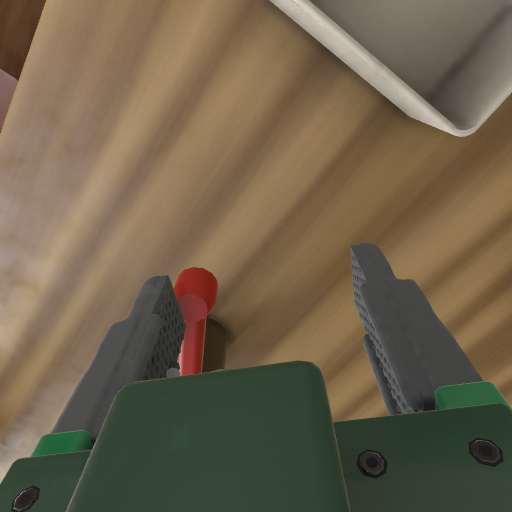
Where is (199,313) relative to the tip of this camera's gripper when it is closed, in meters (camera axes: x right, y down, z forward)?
(-0.030, 0.014, 0.021)

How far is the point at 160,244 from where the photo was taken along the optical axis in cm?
25.8

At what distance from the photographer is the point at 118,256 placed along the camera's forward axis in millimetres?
263

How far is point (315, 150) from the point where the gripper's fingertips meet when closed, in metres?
0.109

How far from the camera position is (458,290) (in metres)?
0.274

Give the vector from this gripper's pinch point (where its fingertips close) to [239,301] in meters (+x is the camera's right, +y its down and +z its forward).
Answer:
(-0.015, 0.020, 0.122)

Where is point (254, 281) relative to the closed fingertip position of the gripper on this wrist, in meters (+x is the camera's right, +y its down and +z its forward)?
(-0.004, 0.005, 0.114)

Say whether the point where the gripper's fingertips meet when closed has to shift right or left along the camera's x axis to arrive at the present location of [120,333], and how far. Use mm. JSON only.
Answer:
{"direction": "left", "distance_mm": 47}

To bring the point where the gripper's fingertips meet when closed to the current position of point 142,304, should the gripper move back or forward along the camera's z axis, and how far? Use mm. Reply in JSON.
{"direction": "back", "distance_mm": 21}

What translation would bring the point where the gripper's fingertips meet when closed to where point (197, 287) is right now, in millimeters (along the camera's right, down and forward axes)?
(-31, 1, 19)

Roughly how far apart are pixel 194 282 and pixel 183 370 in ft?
0.173

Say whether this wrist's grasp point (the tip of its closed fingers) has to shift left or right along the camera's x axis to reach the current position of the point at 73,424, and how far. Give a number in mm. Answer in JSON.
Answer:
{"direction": "left", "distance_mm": 48}

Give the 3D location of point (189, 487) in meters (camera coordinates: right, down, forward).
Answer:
(-0.007, 0.025, 0.041)

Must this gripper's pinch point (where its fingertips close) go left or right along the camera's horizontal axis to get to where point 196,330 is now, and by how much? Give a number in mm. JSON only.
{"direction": "left", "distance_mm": 32}

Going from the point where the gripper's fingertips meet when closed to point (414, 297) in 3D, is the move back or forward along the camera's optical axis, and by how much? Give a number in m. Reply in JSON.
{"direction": "back", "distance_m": 0.047}

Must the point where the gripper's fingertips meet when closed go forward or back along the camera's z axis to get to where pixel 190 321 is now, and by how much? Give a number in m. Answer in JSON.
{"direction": "forward", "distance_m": 0.025}

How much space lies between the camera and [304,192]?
240 mm

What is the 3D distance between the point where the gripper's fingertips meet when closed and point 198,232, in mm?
109
